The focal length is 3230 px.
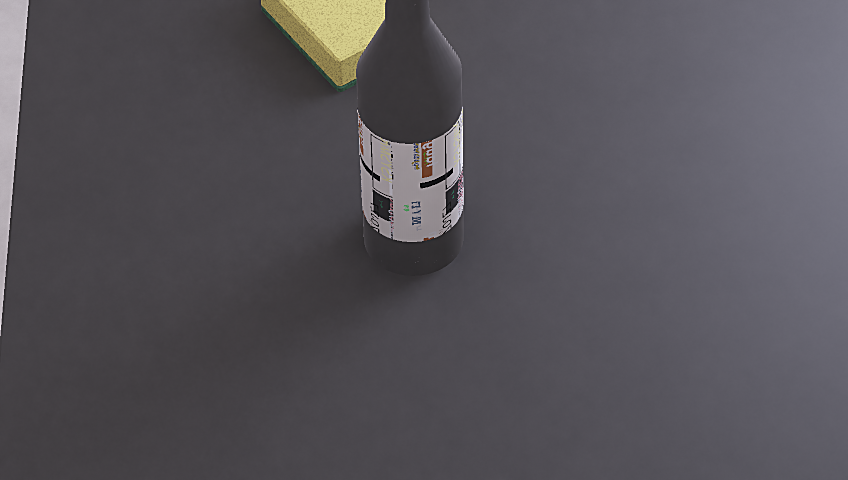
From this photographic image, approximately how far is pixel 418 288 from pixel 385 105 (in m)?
0.189

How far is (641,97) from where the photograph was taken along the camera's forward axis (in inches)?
100.15

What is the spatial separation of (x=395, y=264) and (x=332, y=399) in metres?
0.127

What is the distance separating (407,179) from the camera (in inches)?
92.39

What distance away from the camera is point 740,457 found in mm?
2320

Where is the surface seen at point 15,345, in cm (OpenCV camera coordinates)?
(-30.3, 7.8, 239.5)

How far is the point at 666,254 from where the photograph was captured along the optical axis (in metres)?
2.441

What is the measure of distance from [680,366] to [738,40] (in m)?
0.333

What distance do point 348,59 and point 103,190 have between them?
21.8 centimetres

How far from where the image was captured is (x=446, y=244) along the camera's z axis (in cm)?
241.8

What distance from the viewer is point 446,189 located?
2.370 metres

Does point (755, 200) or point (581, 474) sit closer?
point (581, 474)

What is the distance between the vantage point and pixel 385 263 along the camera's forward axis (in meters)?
2.431

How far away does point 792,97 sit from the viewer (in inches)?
100.05

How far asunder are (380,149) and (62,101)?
0.339 metres

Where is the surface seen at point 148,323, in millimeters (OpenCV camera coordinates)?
(-205, 62, 2407)

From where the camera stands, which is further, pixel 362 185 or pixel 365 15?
pixel 365 15

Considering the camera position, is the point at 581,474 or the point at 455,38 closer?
the point at 581,474

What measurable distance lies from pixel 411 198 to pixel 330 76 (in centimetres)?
22.1

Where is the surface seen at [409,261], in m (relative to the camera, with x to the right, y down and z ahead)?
(-0.011, 0.016, 2.419)

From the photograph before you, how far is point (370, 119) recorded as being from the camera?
7.595 feet
